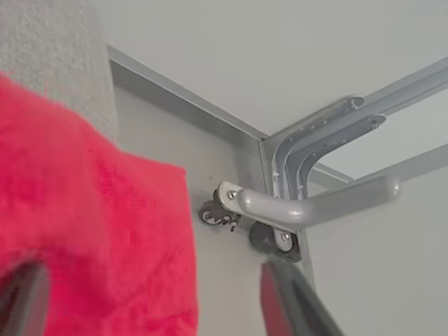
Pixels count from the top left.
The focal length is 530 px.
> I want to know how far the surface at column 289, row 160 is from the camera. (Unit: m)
That's 0.877m.
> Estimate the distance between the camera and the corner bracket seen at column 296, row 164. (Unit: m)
Roughly 0.882m from the viewpoint.
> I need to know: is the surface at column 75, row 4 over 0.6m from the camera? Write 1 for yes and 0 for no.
0
